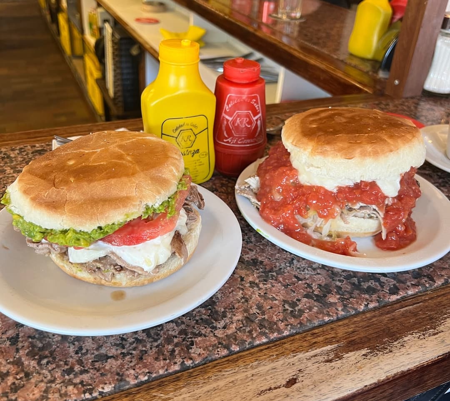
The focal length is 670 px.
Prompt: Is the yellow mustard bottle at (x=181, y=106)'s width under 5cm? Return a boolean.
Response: false

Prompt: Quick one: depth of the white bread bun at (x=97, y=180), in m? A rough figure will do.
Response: 0.52m

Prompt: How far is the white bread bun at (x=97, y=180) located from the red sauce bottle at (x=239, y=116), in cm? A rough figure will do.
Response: 20cm

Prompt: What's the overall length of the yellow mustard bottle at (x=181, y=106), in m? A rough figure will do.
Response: 0.14m

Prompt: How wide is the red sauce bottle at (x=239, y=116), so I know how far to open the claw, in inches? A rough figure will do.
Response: 2in

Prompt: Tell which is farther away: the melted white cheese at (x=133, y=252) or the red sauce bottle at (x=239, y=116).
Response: the red sauce bottle

